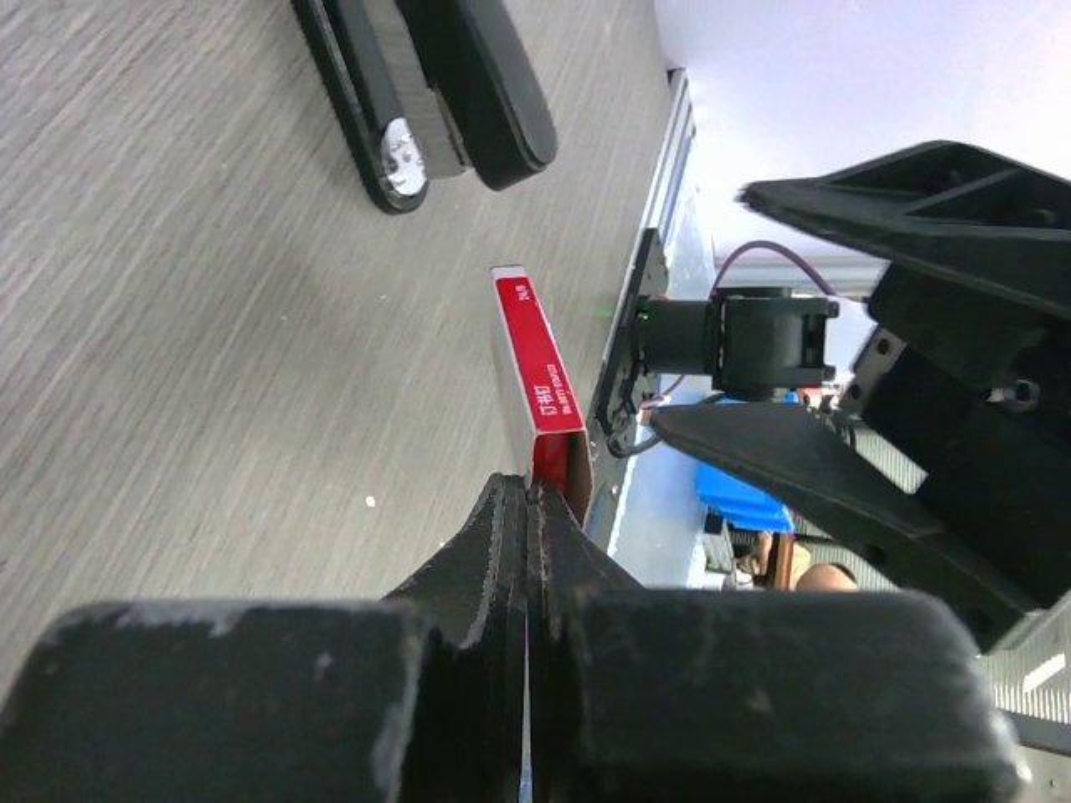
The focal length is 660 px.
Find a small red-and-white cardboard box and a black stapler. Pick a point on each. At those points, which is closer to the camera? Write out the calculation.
Small red-and-white cardboard box: pixel (544, 419), depth ~ 13.1 cm
Black stapler: pixel (432, 87), depth ~ 22.0 cm
Compare the depths: 13.1 < 22.0
Answer: small red-and-white cardboard box
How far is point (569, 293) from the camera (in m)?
0.44
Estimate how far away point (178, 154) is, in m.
0.18
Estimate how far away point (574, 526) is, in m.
0.11
